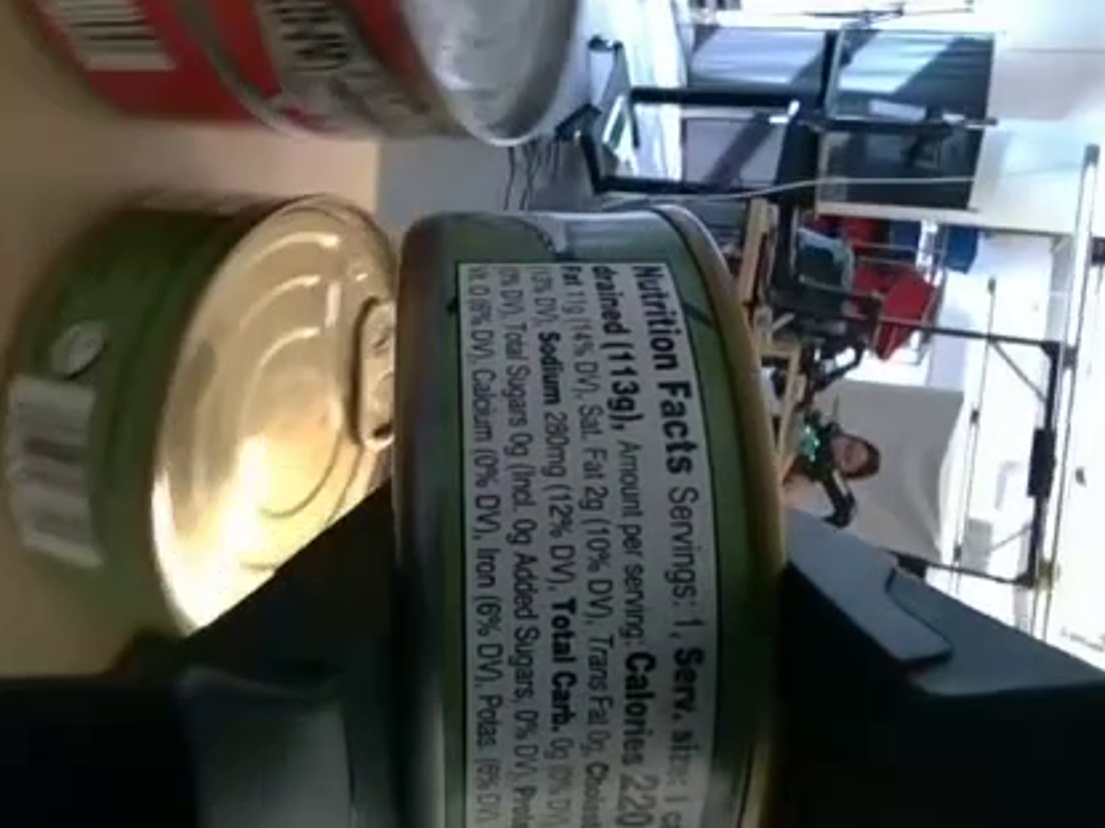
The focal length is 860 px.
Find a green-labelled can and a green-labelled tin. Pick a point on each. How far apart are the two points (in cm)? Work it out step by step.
Green-labelled can: at (589, 493), depth ≈ 7.6 cm
Green-labelled tin: at (198, 379), depth ≈ 12.8 cm
Difference in the image plane ≈ 5.3 cm
Depth difference = 12.8 - 7.6 = 5.2 cm
Distance = √(difference in the image plane² + depth difference²) = √(5.3² + 5.2²) = 7.4 cm
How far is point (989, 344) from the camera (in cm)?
398.4
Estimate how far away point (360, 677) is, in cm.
6.1
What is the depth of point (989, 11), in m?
3.759
